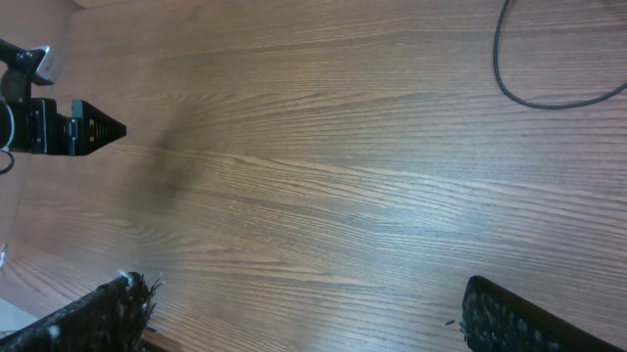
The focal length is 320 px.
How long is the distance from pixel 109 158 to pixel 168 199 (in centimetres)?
22.7

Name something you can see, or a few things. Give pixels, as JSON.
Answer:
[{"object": "cable", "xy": [496, 64]}]

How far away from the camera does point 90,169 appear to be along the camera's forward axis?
751 millimetres

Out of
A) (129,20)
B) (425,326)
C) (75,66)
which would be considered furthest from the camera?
(75,66)

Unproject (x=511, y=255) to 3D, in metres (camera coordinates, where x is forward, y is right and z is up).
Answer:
(0.383, 0.244, -0.099)

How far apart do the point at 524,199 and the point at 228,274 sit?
0.453 metres

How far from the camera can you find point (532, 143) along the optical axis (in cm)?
39.6

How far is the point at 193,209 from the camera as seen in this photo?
0.599 meters

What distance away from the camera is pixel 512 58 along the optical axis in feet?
1.388

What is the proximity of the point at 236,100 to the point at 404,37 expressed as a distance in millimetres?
316

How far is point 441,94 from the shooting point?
0.452m

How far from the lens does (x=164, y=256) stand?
607 mm

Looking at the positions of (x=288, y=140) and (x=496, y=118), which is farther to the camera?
(x=288, y=140)

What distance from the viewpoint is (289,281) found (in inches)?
19.44

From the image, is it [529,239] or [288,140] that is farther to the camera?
[288,140]

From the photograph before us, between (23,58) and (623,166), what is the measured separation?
0.708 m

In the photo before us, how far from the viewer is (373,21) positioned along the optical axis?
0.518 m

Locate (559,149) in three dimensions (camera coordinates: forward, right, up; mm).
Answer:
(383, 303, 31)
